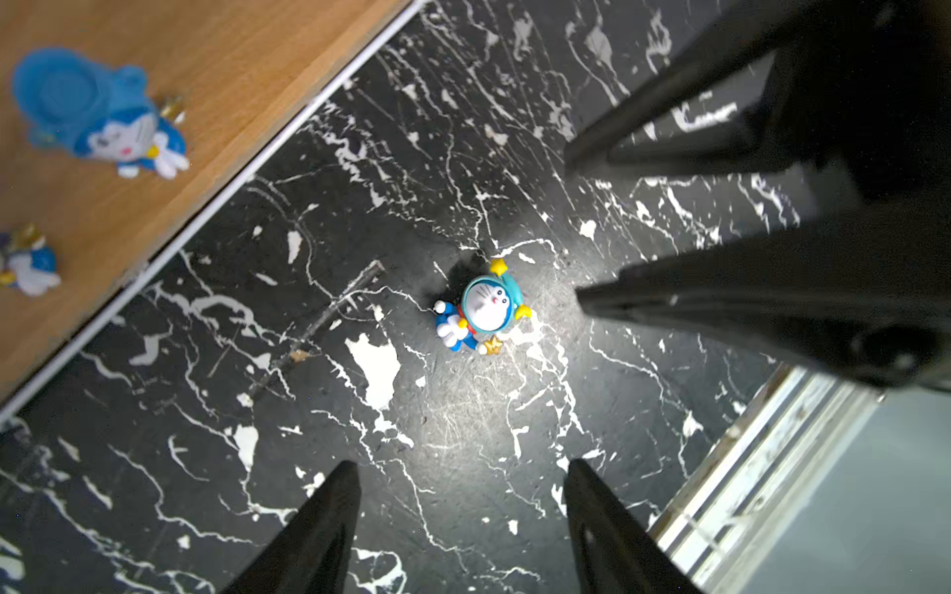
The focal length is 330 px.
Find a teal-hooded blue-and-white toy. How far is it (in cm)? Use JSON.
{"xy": [87, 108], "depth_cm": 10.5}
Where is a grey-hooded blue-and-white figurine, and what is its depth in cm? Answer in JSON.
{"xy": [490, 308], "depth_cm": 16.8}
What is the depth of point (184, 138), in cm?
14.3
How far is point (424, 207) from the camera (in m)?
0.181
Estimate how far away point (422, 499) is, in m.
0.197
